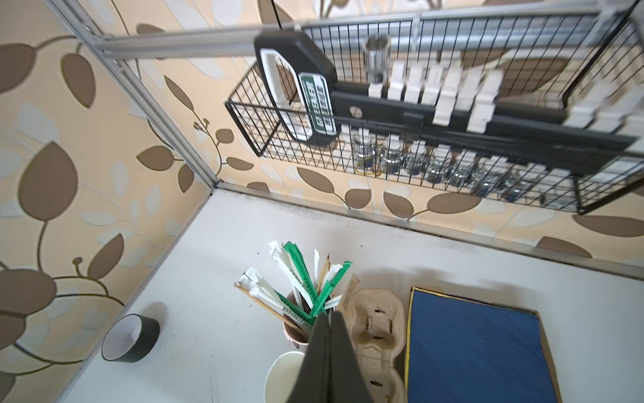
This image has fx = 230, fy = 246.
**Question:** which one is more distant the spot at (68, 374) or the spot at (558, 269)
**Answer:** spot at (68, 374)

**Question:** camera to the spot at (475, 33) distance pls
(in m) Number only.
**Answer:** 0.247

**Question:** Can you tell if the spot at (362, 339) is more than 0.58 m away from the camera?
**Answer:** no

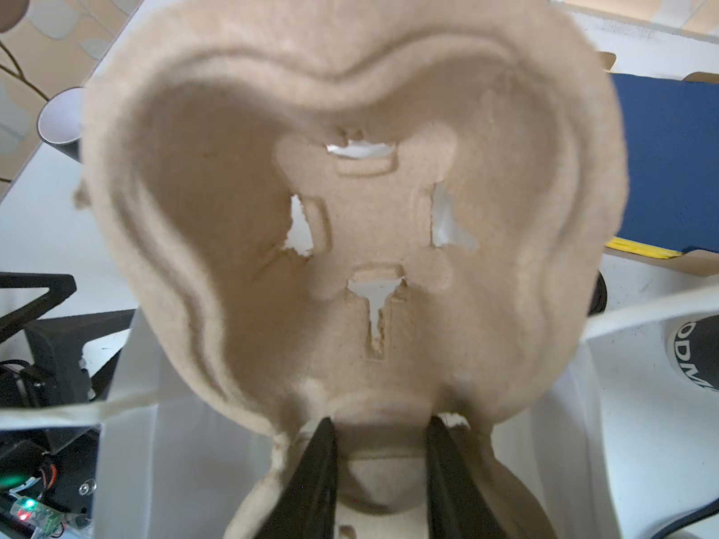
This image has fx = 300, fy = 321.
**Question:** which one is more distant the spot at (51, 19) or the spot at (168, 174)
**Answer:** spot at (51, 19)

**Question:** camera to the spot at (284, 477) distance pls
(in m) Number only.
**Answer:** 0.083

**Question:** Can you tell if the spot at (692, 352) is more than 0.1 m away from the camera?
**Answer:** yes

